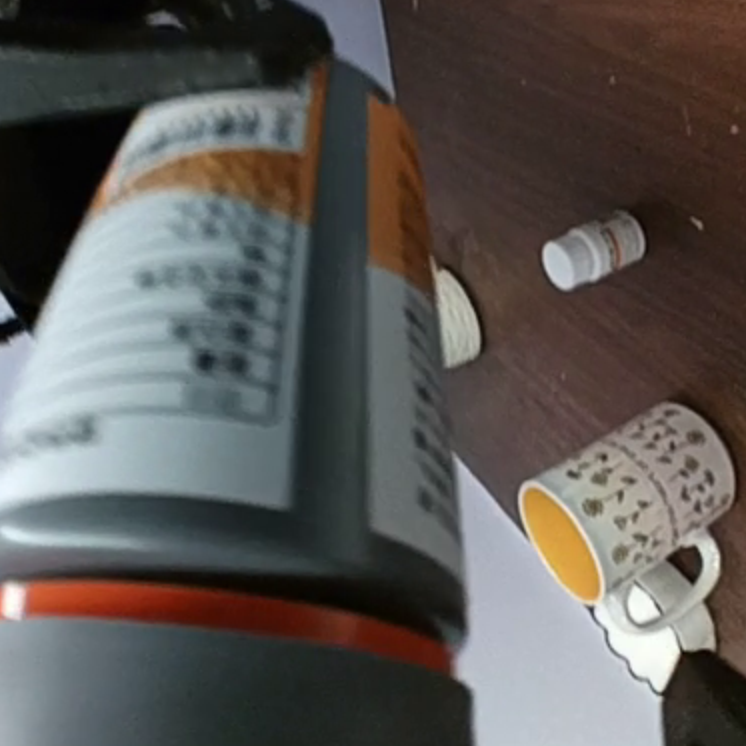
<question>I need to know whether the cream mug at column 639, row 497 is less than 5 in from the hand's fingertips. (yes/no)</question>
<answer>no</answer>
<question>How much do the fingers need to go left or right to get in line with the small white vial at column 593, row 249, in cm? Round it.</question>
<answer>right 11 cm</answer>
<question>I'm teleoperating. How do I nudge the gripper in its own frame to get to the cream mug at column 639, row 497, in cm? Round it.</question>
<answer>right 14 cm, down 14 cm and forward 23 cm</answer>
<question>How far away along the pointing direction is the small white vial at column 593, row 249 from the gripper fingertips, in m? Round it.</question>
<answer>0.30 m</answer>
